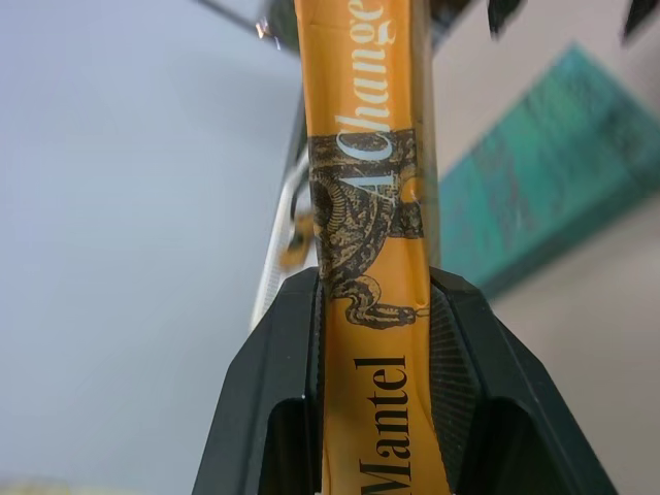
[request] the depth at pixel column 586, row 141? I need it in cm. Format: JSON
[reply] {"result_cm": 31.8}
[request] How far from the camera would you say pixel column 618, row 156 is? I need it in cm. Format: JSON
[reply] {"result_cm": 29.0}
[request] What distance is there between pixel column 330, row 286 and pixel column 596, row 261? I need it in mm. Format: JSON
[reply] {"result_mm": 303}
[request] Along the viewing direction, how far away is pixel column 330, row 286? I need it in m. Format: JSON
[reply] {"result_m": 0.084}
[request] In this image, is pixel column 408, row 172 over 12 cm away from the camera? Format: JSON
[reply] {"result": false}
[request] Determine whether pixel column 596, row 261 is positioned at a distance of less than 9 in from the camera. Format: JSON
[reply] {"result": false}
